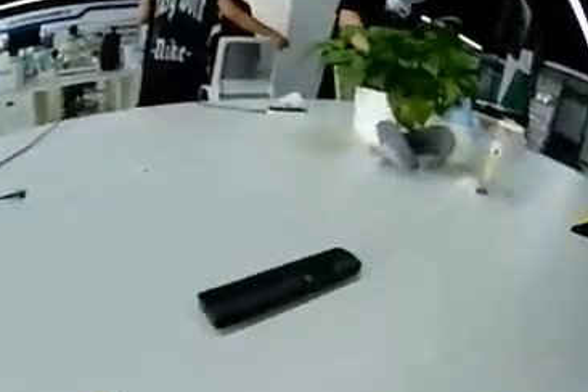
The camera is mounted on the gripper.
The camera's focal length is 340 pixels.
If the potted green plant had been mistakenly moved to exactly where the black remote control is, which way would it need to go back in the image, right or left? Right
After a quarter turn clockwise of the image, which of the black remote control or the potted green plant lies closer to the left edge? The black remote control
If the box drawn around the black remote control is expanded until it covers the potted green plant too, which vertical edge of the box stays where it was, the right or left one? Left
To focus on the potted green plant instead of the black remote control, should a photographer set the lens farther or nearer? Farther
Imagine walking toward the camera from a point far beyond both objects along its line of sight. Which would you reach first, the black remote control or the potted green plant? The potted green plant
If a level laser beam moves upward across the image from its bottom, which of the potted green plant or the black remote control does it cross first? The black remote control
